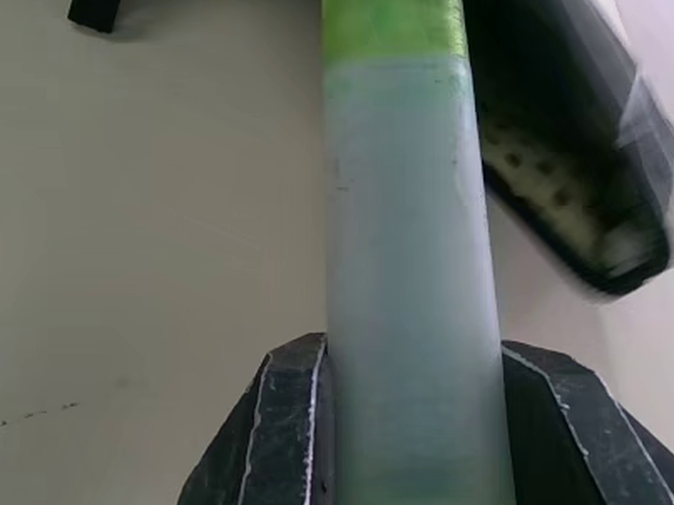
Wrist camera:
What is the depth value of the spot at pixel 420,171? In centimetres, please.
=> The spot at pixel 420,171 sits about 9.5 centimetres away.
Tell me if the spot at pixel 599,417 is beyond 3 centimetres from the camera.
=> yep
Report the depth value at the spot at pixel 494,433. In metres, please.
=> I'd say 0.082 metres.
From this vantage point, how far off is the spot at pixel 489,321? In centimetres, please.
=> Estimated at 8.9 centimetres.
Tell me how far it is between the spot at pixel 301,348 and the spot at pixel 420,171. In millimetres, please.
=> Somewhere around 31 millimetres.
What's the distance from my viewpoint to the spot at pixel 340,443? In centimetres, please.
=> Roughly 8.4 centimetres from the viewpoint.
